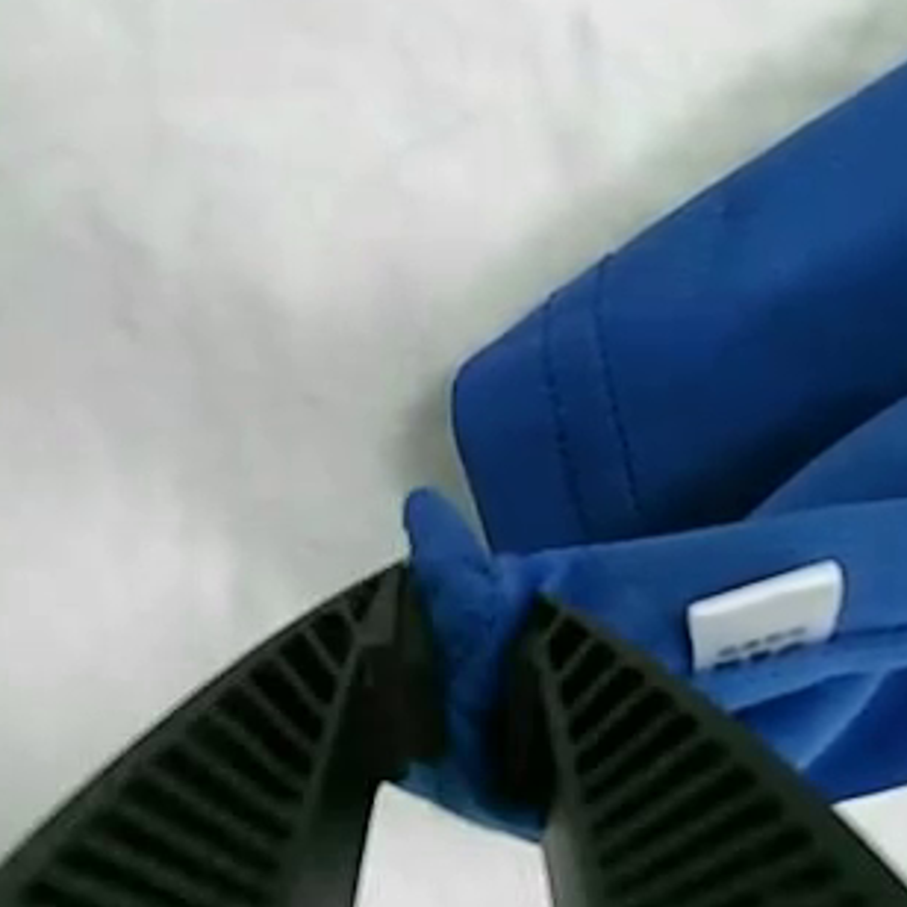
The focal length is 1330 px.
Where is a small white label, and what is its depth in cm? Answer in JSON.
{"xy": [761, 613], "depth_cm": 14.0}
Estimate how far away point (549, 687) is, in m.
0.114
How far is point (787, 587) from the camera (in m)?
0.138
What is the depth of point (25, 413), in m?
0.183
